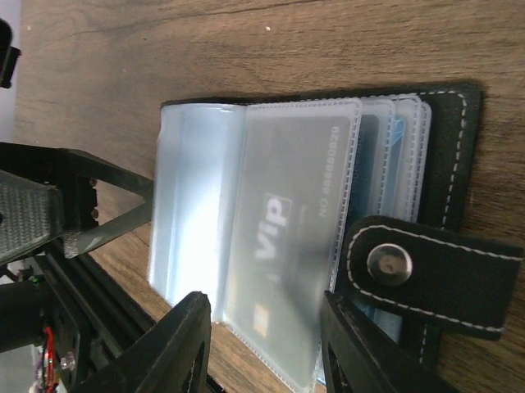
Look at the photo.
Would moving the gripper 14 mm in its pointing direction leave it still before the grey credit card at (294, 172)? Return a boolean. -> true
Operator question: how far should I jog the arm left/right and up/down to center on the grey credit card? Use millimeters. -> Shift it 9 mm to the right and 32 mm up.
